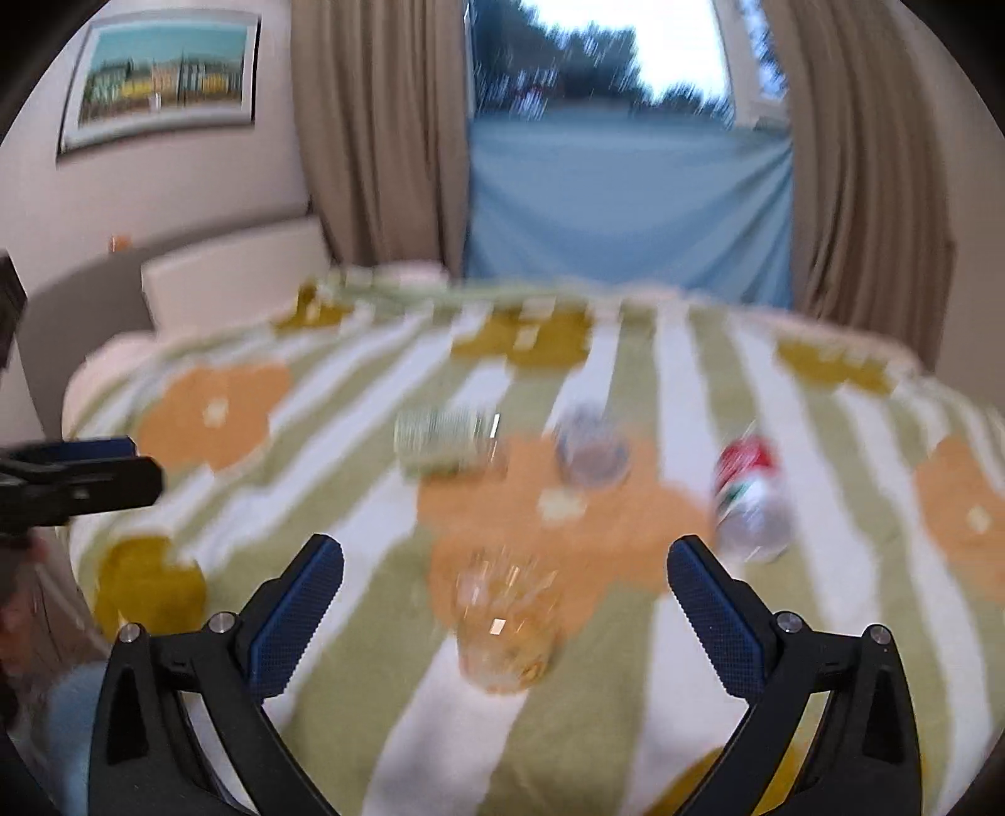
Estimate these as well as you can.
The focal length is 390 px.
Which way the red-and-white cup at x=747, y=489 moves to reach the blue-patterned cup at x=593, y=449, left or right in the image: left.
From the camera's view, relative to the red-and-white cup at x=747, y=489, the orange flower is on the left.
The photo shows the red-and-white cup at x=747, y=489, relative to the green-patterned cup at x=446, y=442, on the right.
